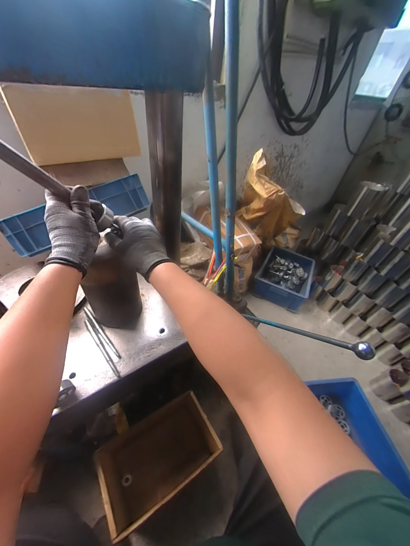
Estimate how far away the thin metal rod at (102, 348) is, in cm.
52.7
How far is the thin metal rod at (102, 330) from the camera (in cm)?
55.7
